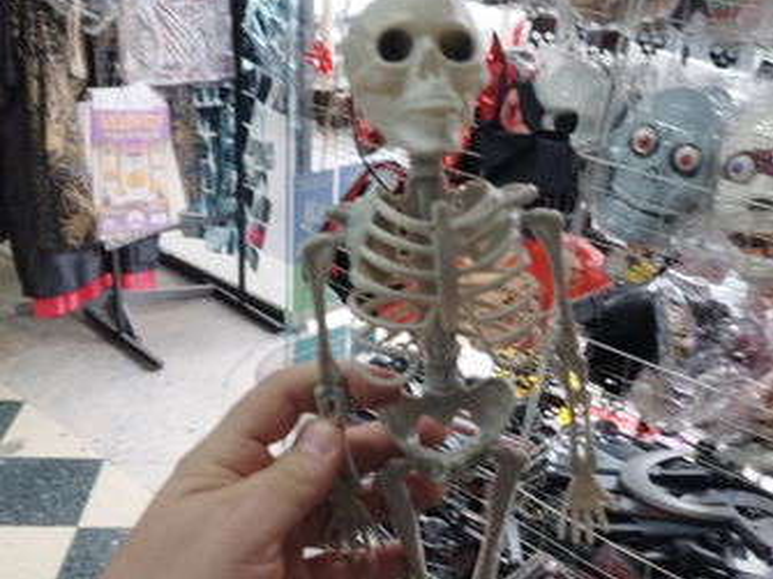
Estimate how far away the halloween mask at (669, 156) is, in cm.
141.2
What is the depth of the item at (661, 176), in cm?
141.2
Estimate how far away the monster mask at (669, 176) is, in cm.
141.2
